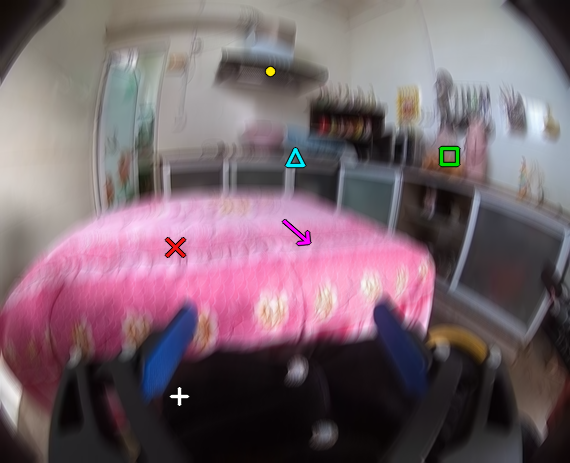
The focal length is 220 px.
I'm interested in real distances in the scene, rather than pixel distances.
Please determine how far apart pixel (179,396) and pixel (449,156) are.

1396 mm

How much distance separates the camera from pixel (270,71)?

1470 mm

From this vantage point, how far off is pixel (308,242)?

414 mm

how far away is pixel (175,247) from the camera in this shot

346 mm

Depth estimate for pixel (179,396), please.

149 mm

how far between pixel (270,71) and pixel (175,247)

1864 mm

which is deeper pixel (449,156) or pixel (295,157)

Pixel (295,157)

